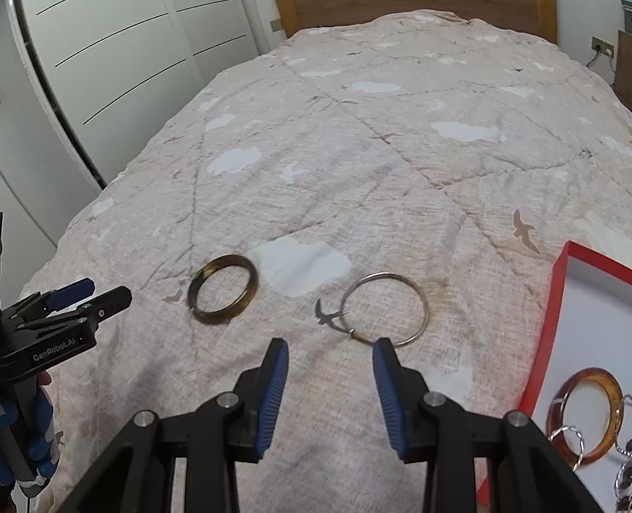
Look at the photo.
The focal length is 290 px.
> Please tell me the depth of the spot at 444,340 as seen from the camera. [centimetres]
Looking through the camera, the spot at 444,340 is about 18.4 cm away.
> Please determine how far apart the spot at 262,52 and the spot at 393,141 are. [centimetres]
The segment joining the spot at 262,52 and the spot at 393,141 has a length of 180.3 cm.
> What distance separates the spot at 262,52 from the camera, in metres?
The spot at 262,52 appears at a camera distance of 1.587 m.
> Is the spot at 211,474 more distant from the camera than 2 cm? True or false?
True.
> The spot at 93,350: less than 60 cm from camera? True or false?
True.
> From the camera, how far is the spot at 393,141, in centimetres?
The camera sees the spot at 393,141 at a depth of 37.6 cm.
